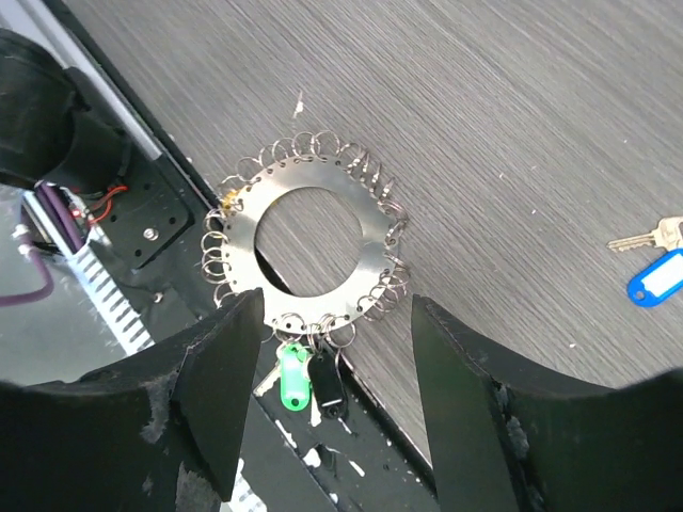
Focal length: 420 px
Which direction, right or left, should a viewer glance to move from the blue key at pixel column 660, row 280 over to the green-tagged key at pixel column 295, row 384 in this picture?
Answer: Left.
With y measured upward from the image's bottom edge, is the y of the green-tagged key at pixel column 295, row 384 greater than the y of the blue key at pixel column 660, row 280?
Answer: No.
If the photo is trimmed a little at a time from the top, which of the blue key at pixel column 660, row 280 or the green-tagged key at pixel column 295, row 384 gets cut off first?
Answer: The blue key.
If a zoomed-in crop is centered on the green-tagged key at pixel column 295, row 384 and I want it on the blue key at pixel column 660, row 280 instead, which way do I slide the crop, right or left?
Answer: Right.
Splitting the image down the middle and listing items per half, on which half's list, right or left, does the bare key at pixel column 665, row 229 not appear?
Answer: Left.
